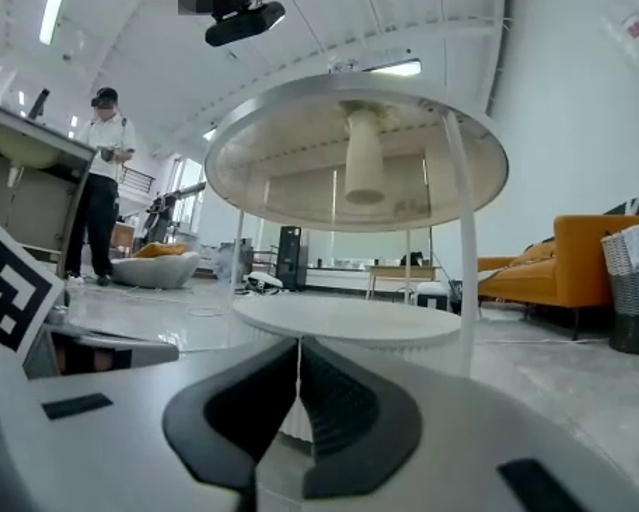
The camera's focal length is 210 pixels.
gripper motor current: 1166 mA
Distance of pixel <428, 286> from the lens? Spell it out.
five feet

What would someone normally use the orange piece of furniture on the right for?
Sitting or lounging

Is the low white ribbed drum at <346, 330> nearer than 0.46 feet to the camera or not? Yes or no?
no

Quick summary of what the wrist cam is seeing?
A gripper with black fingers faces a round-topped table with white legs in a bright, high-ceilinged room, with a person standing on the left and an orange sofa on the right.

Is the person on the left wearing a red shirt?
No, the shirt is white.

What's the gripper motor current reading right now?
The gripper motor current is 1166 mA.

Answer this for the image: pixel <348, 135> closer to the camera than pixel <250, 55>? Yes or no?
yes

